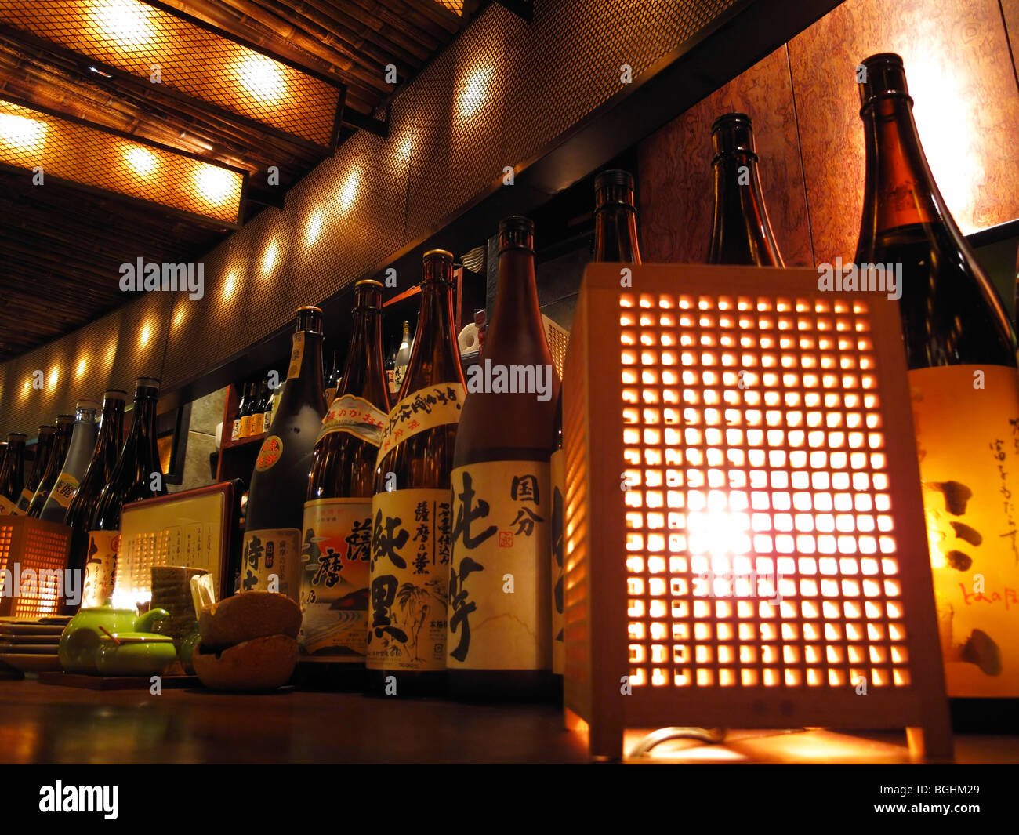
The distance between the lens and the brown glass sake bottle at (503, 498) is 29 inches.
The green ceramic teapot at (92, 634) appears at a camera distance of 35 inches.
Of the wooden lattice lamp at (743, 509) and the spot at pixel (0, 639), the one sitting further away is the spot at pixel (0, 639).
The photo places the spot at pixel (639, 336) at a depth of 20 inches.
